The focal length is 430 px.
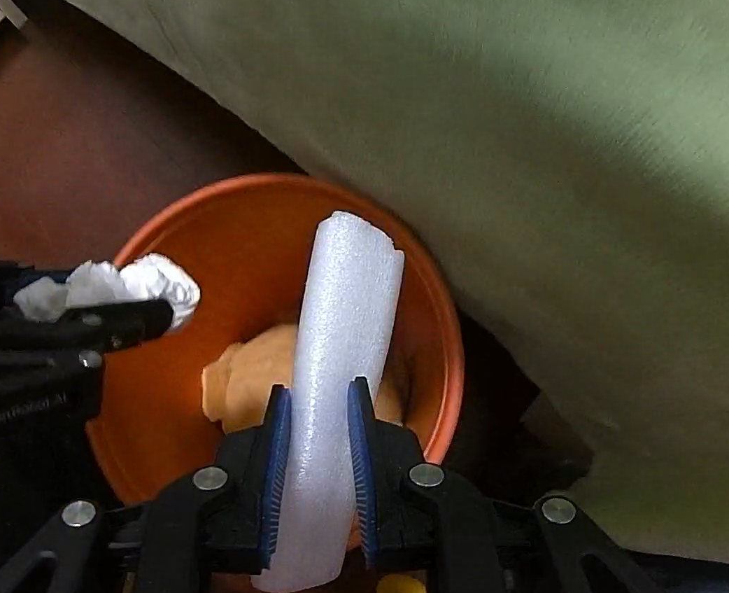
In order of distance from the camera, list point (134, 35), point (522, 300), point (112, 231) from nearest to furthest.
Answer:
point (522, 300), point (134, 35), point (112, 231)

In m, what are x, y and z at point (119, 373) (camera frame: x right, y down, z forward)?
(-0.172, 0.056, 0.266)

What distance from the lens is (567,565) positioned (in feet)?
0.174

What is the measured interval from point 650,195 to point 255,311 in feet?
1.152

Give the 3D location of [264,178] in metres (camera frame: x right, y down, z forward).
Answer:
(-0.059, -0.070, 0.244)

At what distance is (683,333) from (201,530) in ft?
0.400

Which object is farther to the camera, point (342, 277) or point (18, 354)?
point (342, 277)

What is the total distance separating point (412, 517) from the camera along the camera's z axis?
0.071 m

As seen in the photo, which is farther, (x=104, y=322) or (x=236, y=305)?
(x=236, y=305)

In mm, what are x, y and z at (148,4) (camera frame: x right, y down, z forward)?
(-143, -203, 219)

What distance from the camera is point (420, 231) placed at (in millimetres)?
208

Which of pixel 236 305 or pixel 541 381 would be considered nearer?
pixel 541 381

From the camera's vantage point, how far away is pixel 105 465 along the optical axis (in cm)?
21.4

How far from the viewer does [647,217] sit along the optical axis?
0.079 m

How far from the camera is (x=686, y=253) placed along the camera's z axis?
2.92 inches

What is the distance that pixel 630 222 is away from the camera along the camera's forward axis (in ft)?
0.280

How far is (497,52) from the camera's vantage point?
8.2 cm

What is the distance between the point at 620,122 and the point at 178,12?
248 millimetres

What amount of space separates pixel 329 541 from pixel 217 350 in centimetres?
29.3

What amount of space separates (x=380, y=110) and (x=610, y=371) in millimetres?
131

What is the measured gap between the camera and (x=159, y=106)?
2.138 ft

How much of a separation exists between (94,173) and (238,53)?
619mm

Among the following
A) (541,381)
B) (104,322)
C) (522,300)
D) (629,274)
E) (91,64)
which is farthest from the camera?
(91,64)
